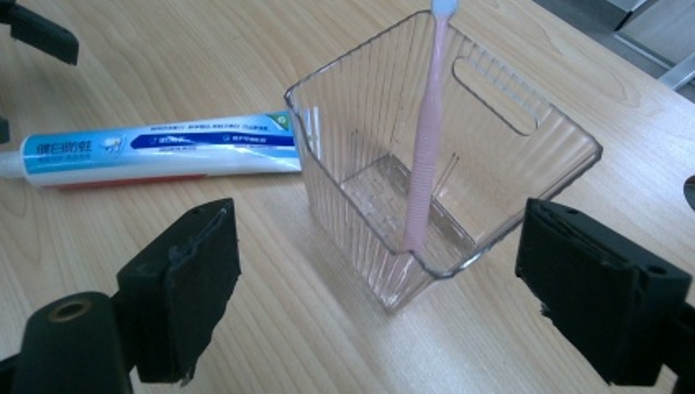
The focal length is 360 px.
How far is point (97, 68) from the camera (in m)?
0.313
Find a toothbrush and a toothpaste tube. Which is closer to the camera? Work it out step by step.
Toothbrush: at (423, 171), depth ~ 19.6 cm
Toothpaste tube: at (233, 145), depth ~ 25.0 cm
Compare the depths: 19.6 < 25.0
Closer: toothbrush
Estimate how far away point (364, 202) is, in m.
0.258
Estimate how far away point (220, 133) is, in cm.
25.1
